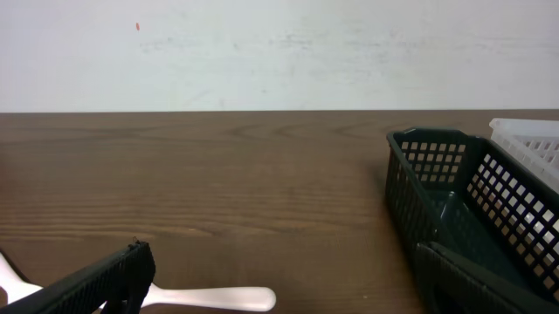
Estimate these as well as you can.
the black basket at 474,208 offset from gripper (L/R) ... 237 millimeters to the right
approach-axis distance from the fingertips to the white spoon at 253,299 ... 101 millimeters
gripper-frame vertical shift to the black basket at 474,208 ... 136 millimeters down
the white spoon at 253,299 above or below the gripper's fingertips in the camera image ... below
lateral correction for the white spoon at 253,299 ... 24 millimeters to the left
